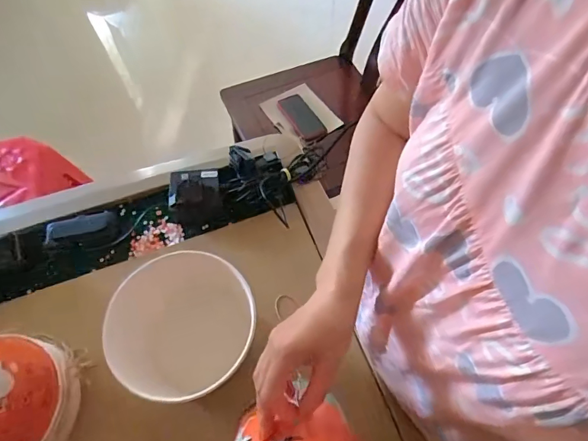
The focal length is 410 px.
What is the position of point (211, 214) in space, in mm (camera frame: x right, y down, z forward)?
(-130, -10, 660)

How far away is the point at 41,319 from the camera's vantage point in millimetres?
591

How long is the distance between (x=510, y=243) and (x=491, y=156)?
5.7 cm

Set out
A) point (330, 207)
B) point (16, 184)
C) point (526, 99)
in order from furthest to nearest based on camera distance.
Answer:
1. point (16, 184)
2. point (330, 207)
3. point (526, 99)

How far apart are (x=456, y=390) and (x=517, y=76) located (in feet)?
0.83

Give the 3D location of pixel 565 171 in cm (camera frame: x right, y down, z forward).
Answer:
(14.9, -2.7, 22.1)

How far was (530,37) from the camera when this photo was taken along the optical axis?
8.87 inches

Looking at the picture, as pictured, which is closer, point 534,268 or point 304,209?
point 534,268

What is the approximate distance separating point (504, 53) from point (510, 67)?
0.01 m

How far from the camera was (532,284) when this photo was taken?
0.25m

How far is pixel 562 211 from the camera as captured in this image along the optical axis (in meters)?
0.23

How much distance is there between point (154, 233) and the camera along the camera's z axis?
66.6 cm

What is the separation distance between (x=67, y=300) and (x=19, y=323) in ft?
0.20

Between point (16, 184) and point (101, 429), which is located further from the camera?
point (16, 184)

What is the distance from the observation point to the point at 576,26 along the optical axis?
0.20 meters

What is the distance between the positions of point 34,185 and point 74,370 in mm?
533

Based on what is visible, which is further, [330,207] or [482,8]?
[330,207]

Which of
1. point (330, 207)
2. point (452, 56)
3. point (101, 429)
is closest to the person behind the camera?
point (452, 56)

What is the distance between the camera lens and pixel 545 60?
0.718ft

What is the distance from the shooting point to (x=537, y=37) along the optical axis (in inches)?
8.74

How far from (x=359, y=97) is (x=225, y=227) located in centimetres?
69.0

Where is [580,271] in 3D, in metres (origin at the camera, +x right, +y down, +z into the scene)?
(0.158, 0.028, 0.224)

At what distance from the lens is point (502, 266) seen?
266mm
